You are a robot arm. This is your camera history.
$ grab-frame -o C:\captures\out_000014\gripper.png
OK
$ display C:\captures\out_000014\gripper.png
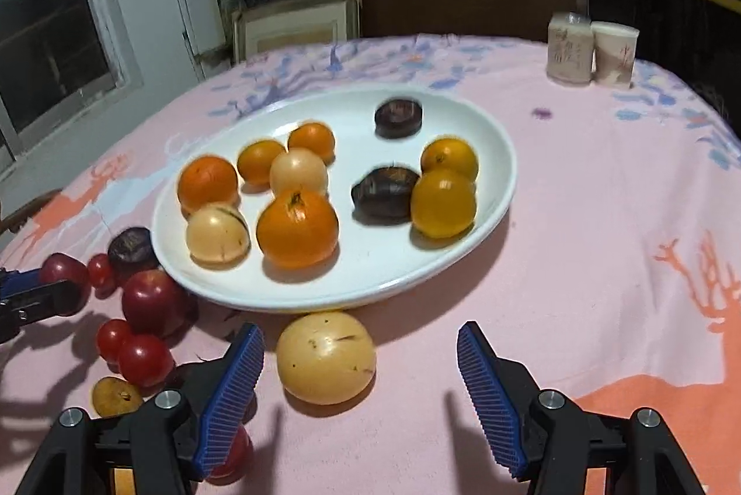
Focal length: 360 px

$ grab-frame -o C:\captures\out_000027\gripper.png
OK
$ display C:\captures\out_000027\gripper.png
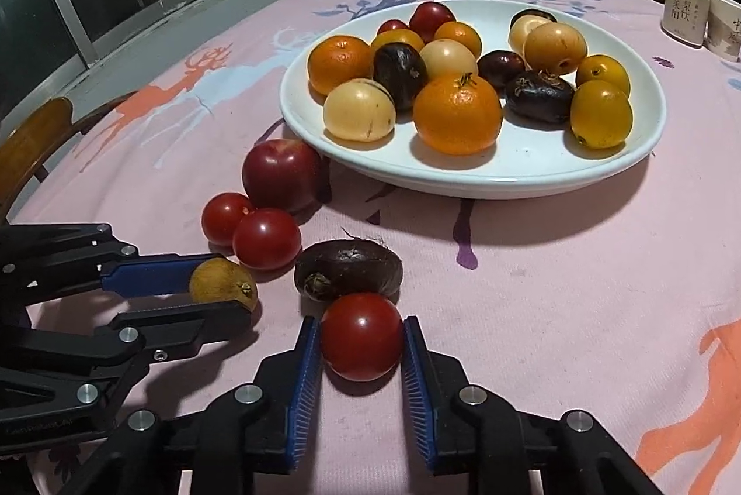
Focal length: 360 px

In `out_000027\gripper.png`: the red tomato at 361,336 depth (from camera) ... 11 centimeters.
